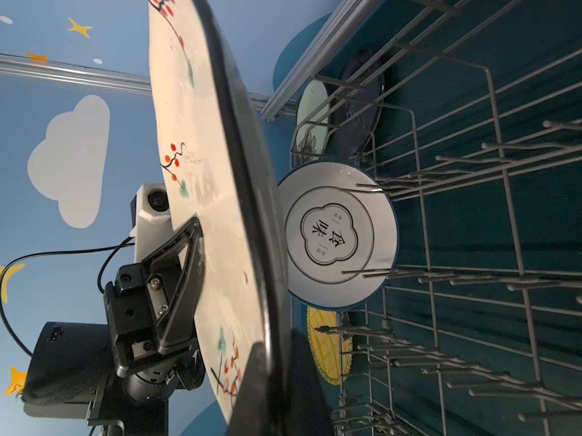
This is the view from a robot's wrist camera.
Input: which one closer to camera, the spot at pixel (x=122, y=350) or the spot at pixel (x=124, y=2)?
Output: The spot at pixel (x=122, y=350).
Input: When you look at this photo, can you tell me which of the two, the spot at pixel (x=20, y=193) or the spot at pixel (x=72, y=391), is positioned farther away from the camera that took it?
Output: The spot at pixel (x=20, y=193).
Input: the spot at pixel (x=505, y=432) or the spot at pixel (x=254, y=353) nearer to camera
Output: The spot at pixel (x=254, y=353).
